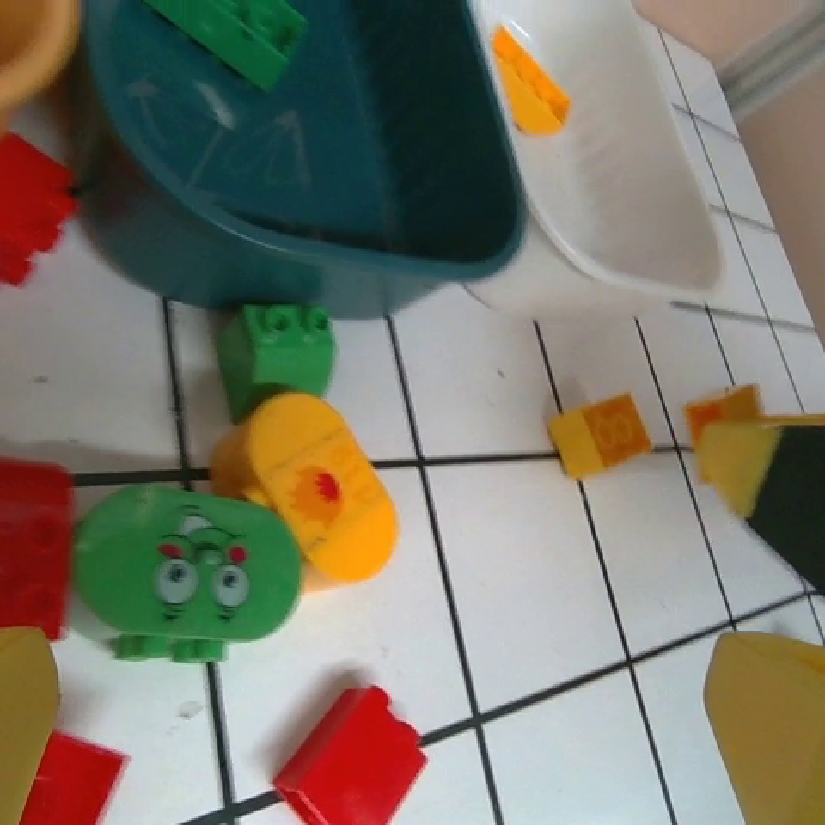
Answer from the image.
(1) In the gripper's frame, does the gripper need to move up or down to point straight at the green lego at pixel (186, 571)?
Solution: down
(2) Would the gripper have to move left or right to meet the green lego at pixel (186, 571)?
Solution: left
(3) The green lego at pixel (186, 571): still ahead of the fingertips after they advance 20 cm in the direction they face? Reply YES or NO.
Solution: NO
